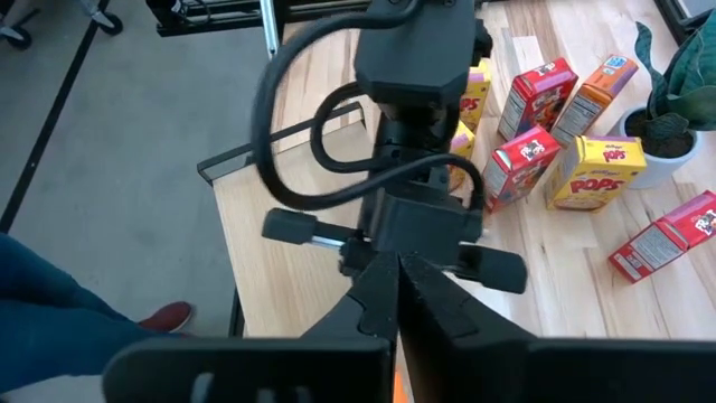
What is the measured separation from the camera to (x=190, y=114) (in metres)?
1.89

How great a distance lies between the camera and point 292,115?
2.154ft

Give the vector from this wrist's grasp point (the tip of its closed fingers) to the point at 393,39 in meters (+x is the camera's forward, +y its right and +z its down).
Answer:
(0.068, 0.004, -0.099)

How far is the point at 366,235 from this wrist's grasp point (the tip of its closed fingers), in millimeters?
121

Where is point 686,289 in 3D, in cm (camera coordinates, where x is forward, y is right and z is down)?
(45.5, 41.0, 10.8)

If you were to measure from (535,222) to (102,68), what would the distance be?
2.60 meters

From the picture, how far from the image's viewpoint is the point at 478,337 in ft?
0.19

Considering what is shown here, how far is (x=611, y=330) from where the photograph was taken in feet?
1.46

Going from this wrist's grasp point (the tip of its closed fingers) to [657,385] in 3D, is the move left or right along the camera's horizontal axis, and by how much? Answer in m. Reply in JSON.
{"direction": "right", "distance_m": 0.018}

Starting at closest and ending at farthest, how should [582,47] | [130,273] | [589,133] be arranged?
[589,133], [582,47], [130,273]

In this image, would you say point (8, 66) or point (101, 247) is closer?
point (101, 247)

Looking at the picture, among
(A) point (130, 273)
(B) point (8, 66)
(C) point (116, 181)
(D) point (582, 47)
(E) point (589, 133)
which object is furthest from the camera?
(B) point (8, 66)

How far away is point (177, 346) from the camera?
0.110ft

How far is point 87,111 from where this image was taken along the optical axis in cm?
200.7

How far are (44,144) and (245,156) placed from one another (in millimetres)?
2196

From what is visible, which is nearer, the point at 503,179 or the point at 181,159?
the point at 503,179

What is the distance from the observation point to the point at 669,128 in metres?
0.44

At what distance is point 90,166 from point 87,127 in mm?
287

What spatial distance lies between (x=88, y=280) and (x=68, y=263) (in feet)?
0.49

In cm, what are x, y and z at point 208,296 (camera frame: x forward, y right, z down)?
(143.9, -61.4, 36.5)

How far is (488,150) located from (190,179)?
4.953 feet

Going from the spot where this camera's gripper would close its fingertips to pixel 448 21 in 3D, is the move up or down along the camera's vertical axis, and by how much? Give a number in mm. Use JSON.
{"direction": "up", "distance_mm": 105}

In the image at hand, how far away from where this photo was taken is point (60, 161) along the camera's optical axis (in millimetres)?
1861

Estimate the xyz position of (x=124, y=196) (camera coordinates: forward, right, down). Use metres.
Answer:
(1.707, -1.131, -0.038)

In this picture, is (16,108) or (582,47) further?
(16,108)

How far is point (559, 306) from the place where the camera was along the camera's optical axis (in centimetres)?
46.4

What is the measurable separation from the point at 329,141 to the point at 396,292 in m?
0.38
